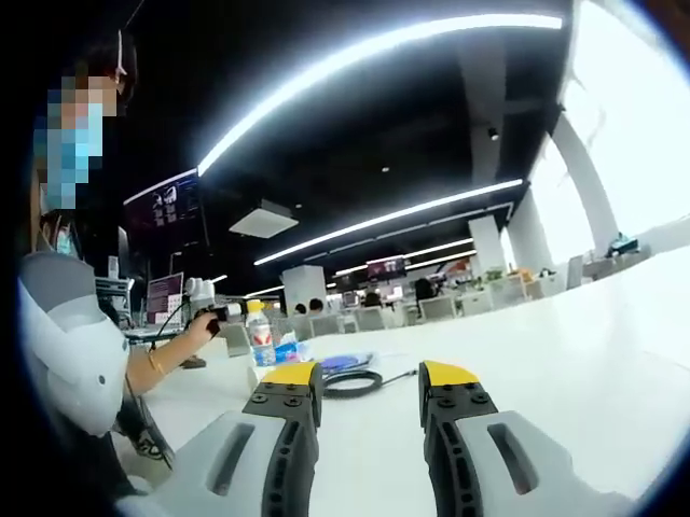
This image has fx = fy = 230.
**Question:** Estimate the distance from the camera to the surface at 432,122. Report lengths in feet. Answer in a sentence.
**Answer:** From the viewpoint of this photo, the surface at 432,122 is 8.1 feet away.

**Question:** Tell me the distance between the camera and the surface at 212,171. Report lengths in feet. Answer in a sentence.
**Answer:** Seen from the camera, the surface at 212,171 lies at a depth of 8.1 feet.

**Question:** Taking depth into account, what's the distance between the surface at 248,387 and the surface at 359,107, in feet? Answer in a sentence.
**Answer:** The actual distance between the surface at 248,387 and the surface at 359,107 is close to 8.7 feet.

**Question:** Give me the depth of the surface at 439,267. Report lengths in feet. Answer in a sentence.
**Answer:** The surface at 439,267 is at a depth of 17.7 feet.

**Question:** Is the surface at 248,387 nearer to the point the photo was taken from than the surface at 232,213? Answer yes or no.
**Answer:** yes

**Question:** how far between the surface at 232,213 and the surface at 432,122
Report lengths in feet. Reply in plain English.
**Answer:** Straight-line distance, the surface at 232,213 to the surface at 432,122: 11.6 feet.

